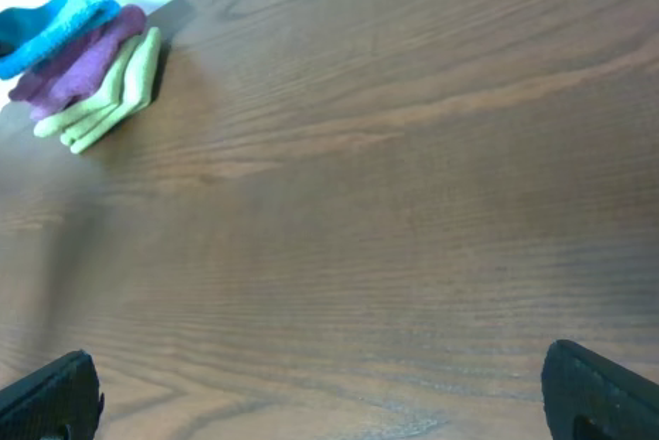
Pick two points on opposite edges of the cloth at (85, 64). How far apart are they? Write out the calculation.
True size ≈ 17.5 cm
Edges: (30, 102), (145, 24)
Size in pixels = √((145 - 30)² + (102 - 24)²) = 139 px
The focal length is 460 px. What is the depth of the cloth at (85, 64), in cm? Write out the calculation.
Depth = focal length · true size / size in pixels = 460 · 17.5 / 139 = 57.9 cm
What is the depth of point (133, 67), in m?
0.562
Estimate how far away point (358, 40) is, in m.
0.385
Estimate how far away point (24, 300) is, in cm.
53.8
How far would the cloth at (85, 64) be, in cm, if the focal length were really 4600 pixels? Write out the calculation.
Depth = focal length · true size / size in pixels = 4600 · 17.5 / 139 = 579.1 cm
